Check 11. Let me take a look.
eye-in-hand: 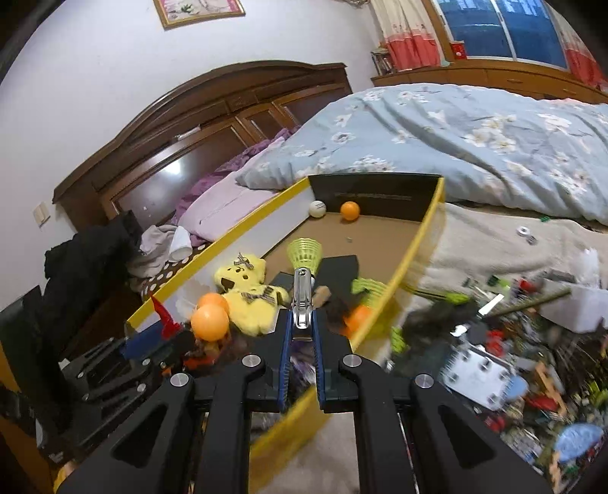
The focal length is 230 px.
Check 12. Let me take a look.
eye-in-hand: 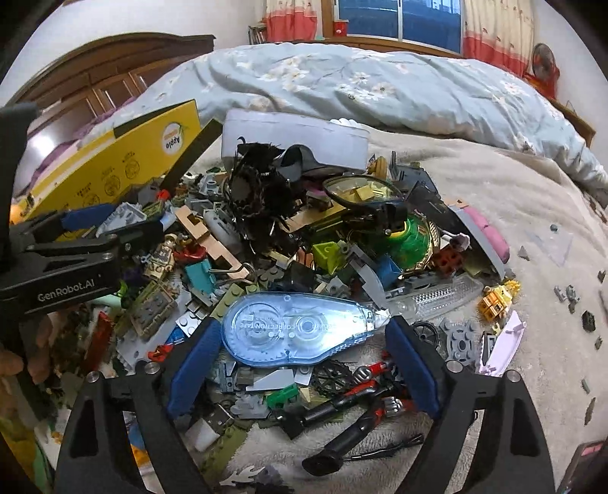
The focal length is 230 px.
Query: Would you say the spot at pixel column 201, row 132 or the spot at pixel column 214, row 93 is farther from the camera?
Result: the spot at pixel column 214, row 93
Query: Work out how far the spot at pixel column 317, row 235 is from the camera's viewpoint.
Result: 15.6cm
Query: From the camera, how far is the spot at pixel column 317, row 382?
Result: 10.0cm
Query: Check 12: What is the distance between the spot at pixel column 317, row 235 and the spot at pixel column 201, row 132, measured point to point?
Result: 12.9cm
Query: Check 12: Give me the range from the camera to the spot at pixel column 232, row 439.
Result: 8.1cm
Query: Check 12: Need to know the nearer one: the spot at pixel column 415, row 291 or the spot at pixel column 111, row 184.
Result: the spot at pixel column 415, row 291
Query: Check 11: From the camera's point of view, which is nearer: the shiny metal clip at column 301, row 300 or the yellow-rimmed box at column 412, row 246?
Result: the shiny metal clip
